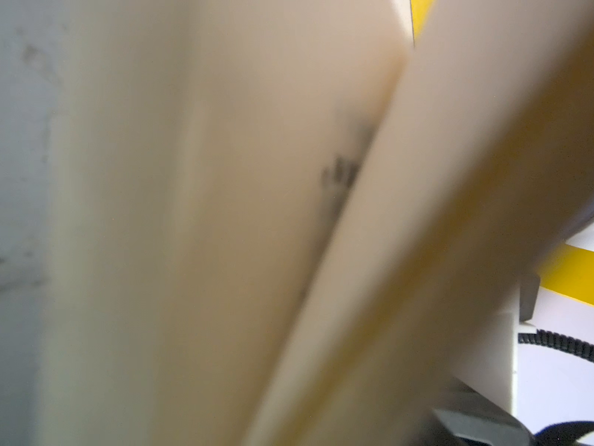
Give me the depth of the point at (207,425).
3.1 in.

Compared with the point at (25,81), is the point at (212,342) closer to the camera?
No.

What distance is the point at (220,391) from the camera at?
3.2 in.

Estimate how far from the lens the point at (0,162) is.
1.8 in.

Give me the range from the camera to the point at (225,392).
3.2 in.

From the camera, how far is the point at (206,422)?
3.2 in.

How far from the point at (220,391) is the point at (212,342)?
0.6 in.

